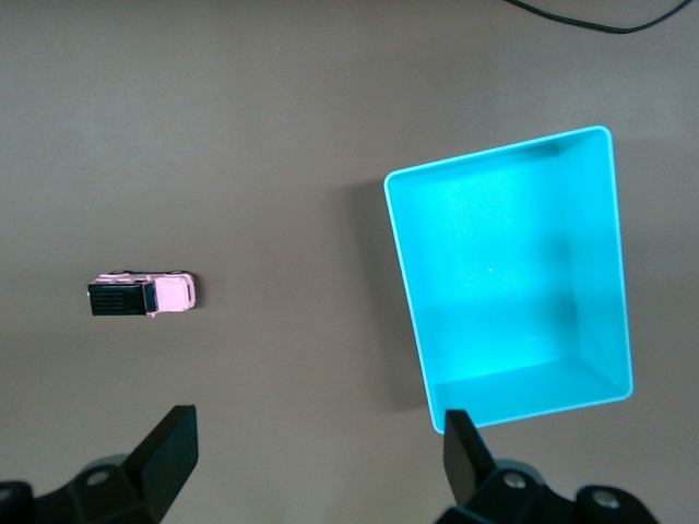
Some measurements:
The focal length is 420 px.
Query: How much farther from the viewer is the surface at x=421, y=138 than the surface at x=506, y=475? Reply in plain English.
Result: Approximately 42.6 cm.
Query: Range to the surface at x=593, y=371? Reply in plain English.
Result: 55.2 cm.
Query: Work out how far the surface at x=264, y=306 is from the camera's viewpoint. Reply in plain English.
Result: About 58.4 cm from the camera.
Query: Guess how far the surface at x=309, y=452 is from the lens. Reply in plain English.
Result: About 63.1 cm from the camera.
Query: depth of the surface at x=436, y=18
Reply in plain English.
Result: Estimated at 50.3 cm.
